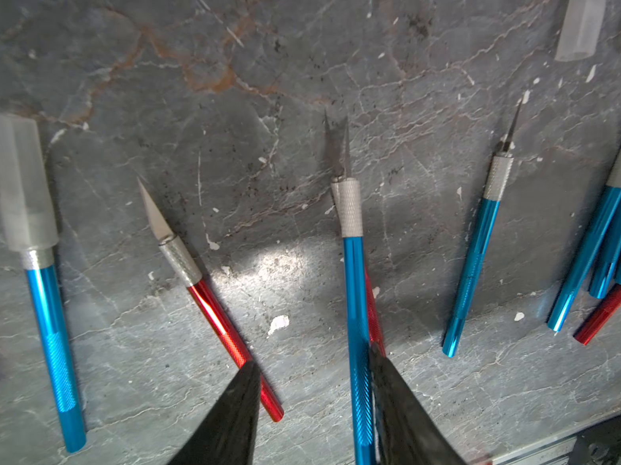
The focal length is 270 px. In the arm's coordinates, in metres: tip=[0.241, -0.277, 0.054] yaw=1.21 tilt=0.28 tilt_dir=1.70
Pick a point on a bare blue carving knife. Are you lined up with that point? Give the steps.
Bare blue carving knife: at (354, 309)
Where the gripper would land: (296, 307)
Gap right in the image ~ 0.018 m
Gap up in the image ~ 0.017 m
Image right, in the arm's axes = (cos(yaw), sin(yaw)) = (cos(1.21), sin(1.21)) = (0.353, 0.936)
Image up, in the arm's axes = (-sin(yaw), cos(yaw)) = (-0.936, 0.353)
Move = gap right * image right + gap up * image up = 0.018 * (0.353, 0.936) + 0.017 * (-0.936, 0.353) = (-0.010, 0.023) m
Target = tip + move = (0.241, -0.277) + (-0.010, 0.023) = (0.231, -0.254) m
Distance to move = sqrt((-0.010)**2 + 0.023**2) = 0.025 m
Lined up (within 0.02 m)? 0.025 >= 0.02, so no
